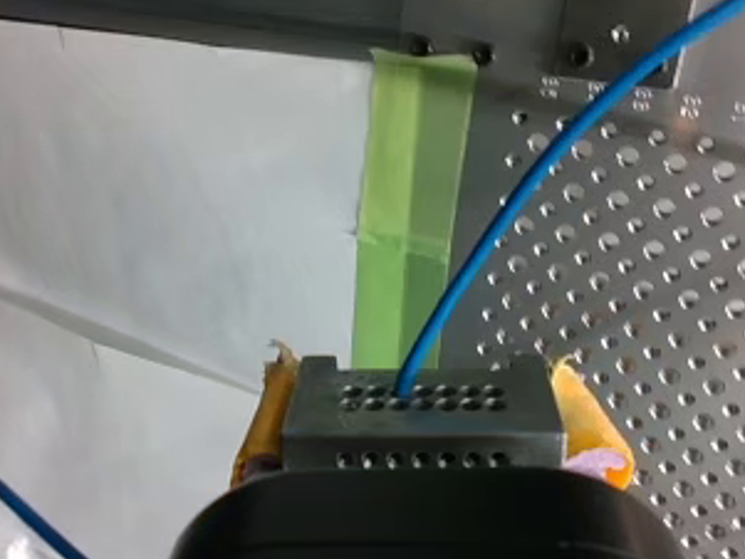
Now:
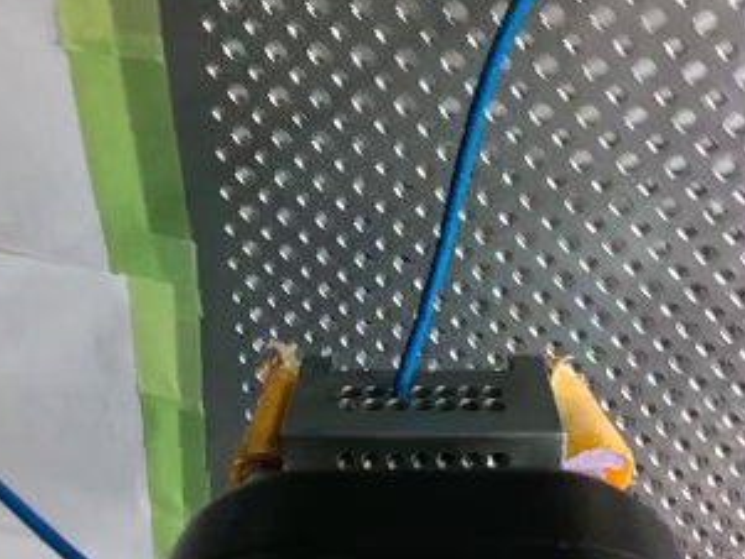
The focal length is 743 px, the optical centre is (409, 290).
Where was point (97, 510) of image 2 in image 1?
out of view
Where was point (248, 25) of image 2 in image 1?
[537, 247]
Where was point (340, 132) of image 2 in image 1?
[604, 350]
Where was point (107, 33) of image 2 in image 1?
[401, 231]
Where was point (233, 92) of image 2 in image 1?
[507, 299]
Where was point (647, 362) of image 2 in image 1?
out of view
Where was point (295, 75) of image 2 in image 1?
[572, 295]
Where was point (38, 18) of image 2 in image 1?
[339, 210]
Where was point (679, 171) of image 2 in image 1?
out of view
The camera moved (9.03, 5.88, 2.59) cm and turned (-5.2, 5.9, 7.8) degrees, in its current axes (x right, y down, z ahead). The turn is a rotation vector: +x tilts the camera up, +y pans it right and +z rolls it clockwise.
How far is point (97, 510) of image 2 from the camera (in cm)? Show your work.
Match in image 1: out of view, so can't triangulate
Estimated depth ≈ 51.5 cm
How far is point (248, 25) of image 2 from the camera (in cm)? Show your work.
Match in image 1: (537, 247)
Lens distortion: small
With the camera's turn undone = (537, 247) rotated by (5.2, -5.9, -7.8) degrees = (449, 168)
Disparity in x = 449 - 248 = 201 px
Pixels from centre = 449 - 409 = 40 px
Depth = (focal length × move right - pixels from centre × move ahead) / disparity = (743 × 9.03 - 40 × 2.59) / 201 = (6709.29 - 103.6) / 201 = 6605.69 / 201 = 32.9 cm
